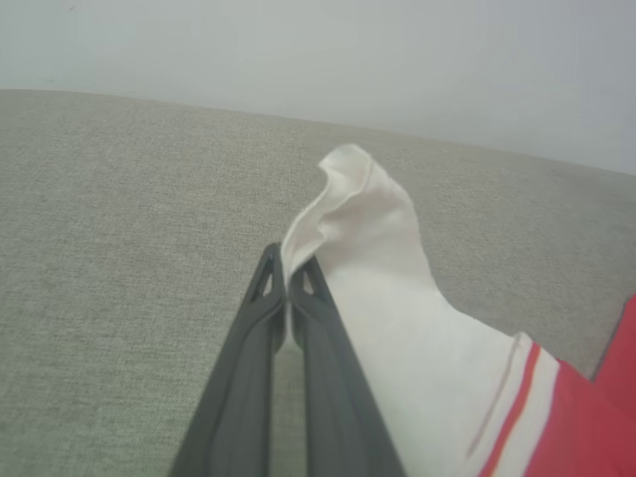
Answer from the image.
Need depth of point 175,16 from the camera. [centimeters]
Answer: About 43.5 centimeters
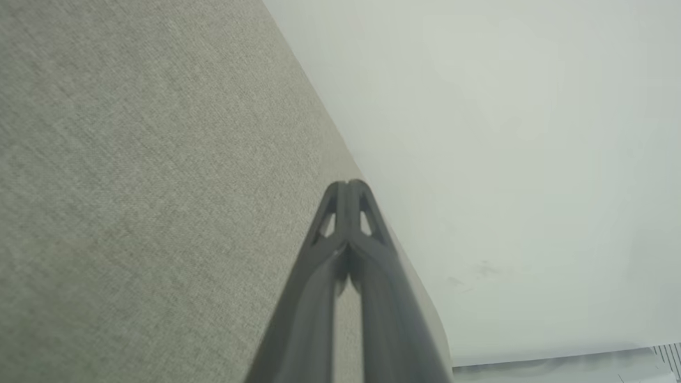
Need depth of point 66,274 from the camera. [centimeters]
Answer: About 13.9 centimeters
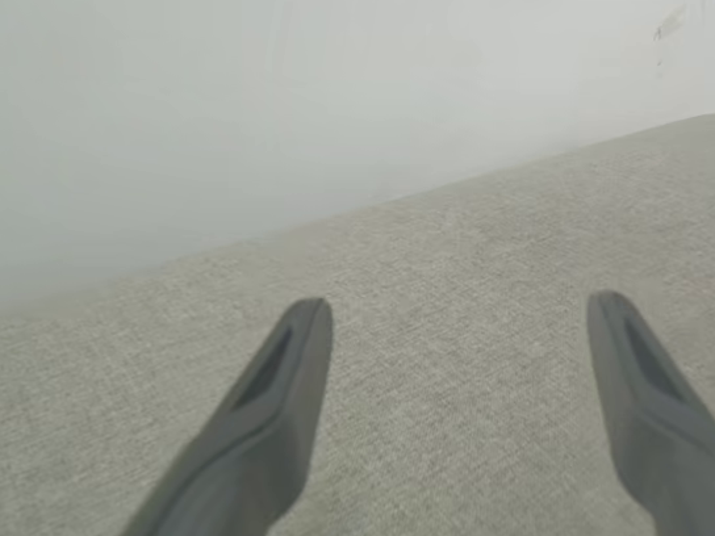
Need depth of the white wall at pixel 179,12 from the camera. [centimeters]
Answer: About 40.6 centimeters
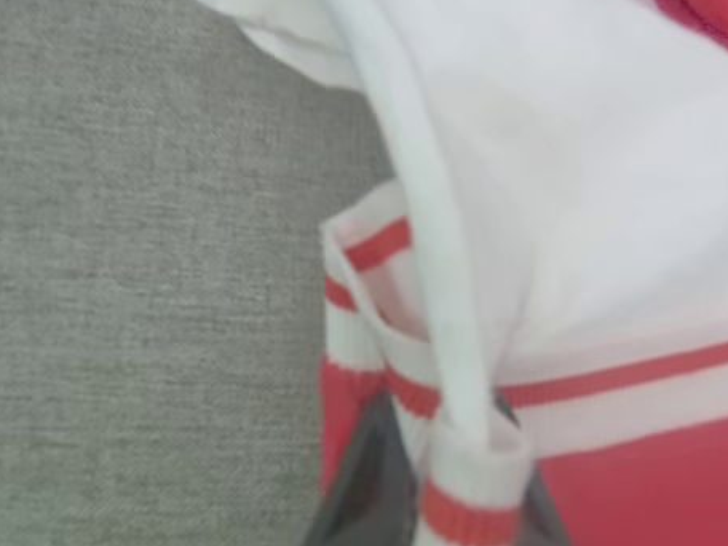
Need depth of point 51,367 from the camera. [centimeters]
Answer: About 14.0 centimeters
